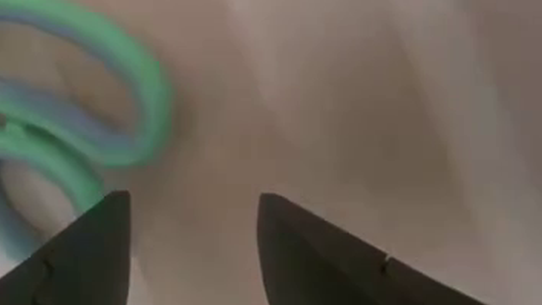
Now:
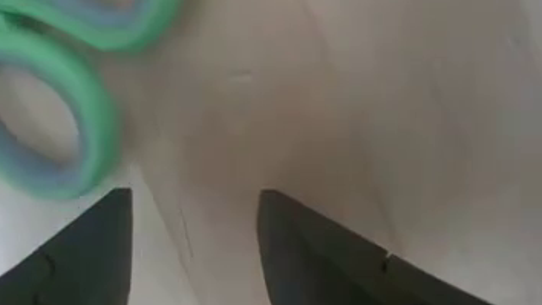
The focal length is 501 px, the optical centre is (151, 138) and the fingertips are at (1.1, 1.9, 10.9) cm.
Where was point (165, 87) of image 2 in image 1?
[158, 194]
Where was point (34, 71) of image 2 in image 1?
[46, 174]
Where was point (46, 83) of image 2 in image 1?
[56, 185]
